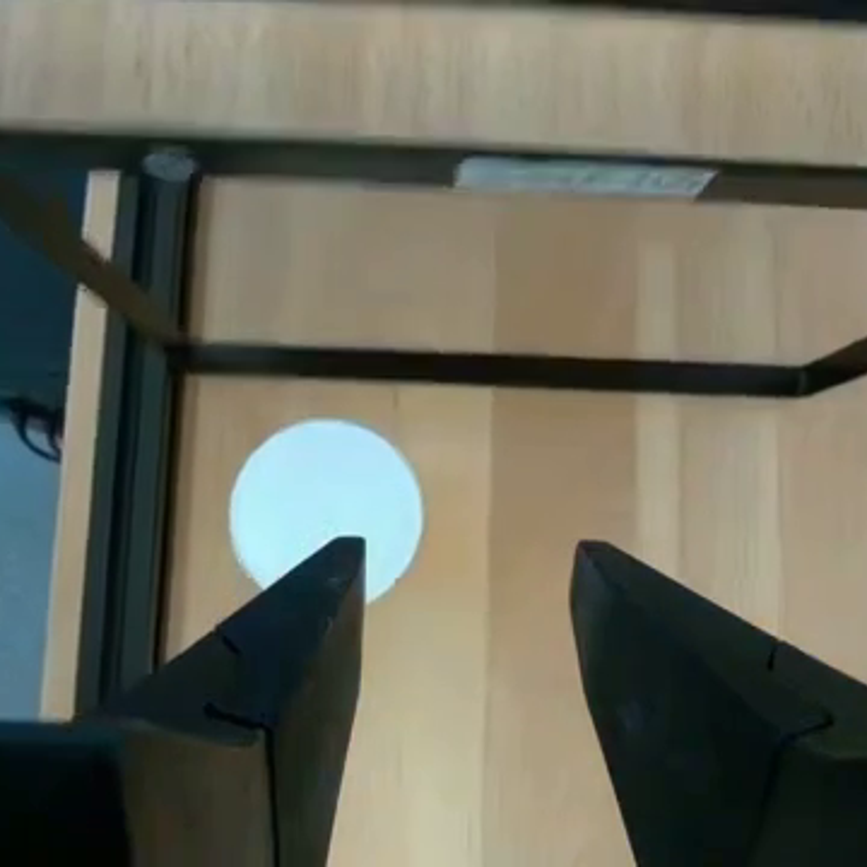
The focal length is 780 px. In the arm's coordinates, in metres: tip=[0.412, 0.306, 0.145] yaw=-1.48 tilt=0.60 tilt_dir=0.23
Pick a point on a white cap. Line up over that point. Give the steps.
White cap: pixel (326, 509)
Where the gripper would land: (478, 610)
Error right in the picture ~ -0.034 m
Error up in the picture ~ 0.021 m
Picture right, in the arm's axes = (cos(yaw), sin(yaw)) = (cos(-1.48), sin(-1.48)) = (0.091, -0.996)
Picture up, in the arm's axes = (-sin(yaw), cos(yaw)) = (0.996, 0.091)
Move = error right * picture right + error up * picture up = -0.034 * (0.091, -0.996) + 0.021 * (0.996, 0.091) = (0.018, 0.036) m
New position = tip + move = (0.412, 0.306) + (0.018, 0.036) = (0.430, 0.342) m
Length of the move = sqrt(0.018**2 + 0.036**2) = 0.040 m
Lined up to begin with (within 0.02 m)? 0.040 >= 0.02, so no
